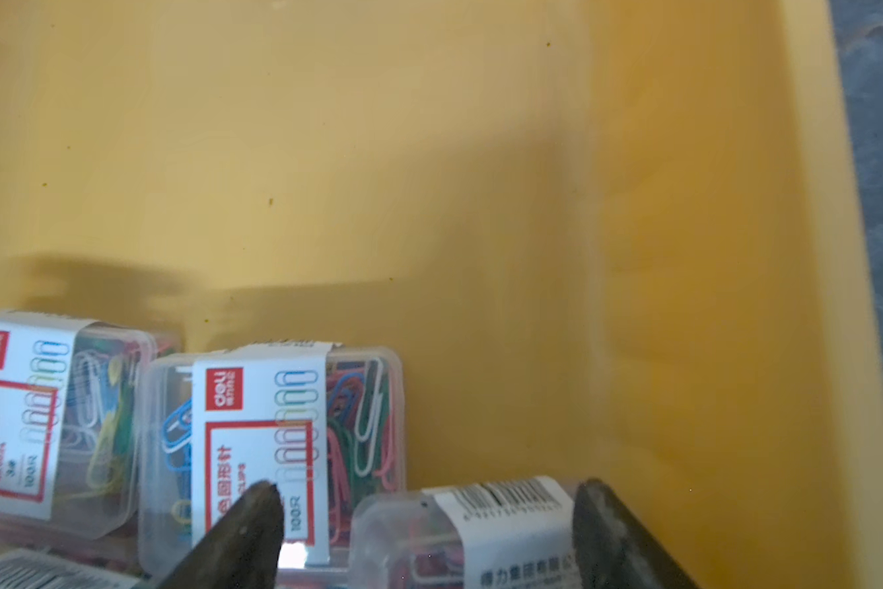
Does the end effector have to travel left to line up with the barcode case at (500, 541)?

no

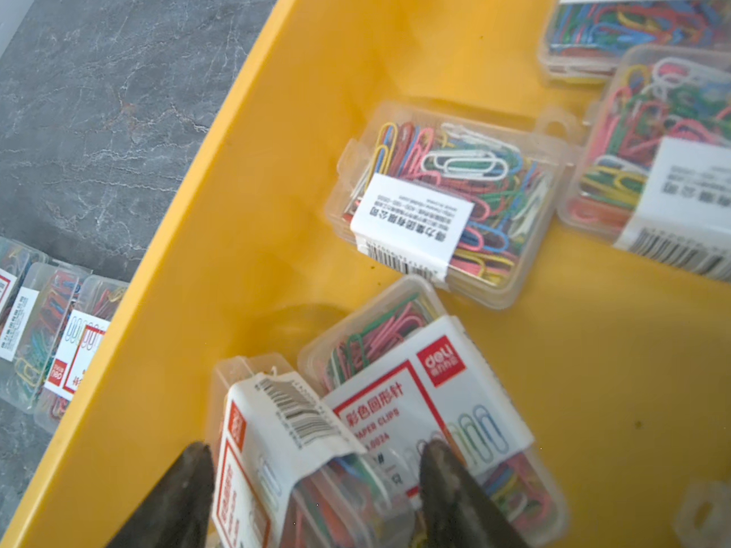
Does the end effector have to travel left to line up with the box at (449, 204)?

no

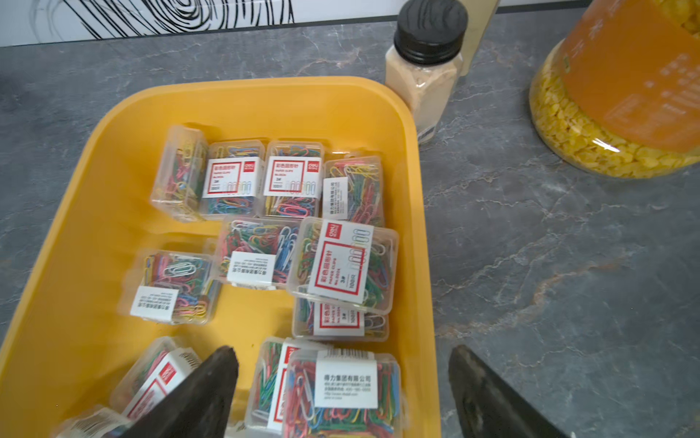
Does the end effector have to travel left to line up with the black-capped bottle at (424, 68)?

no

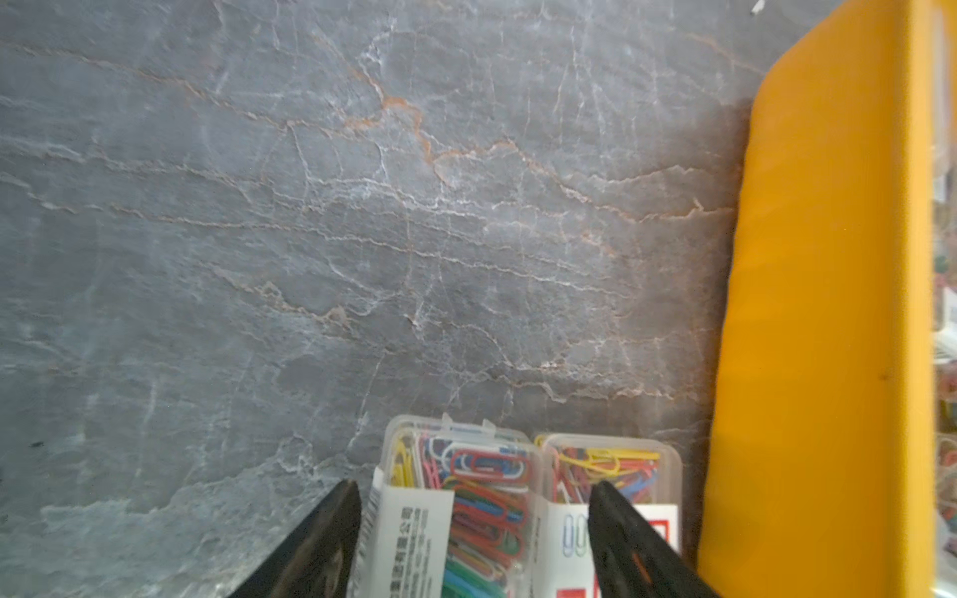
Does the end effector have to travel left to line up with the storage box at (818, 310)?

no

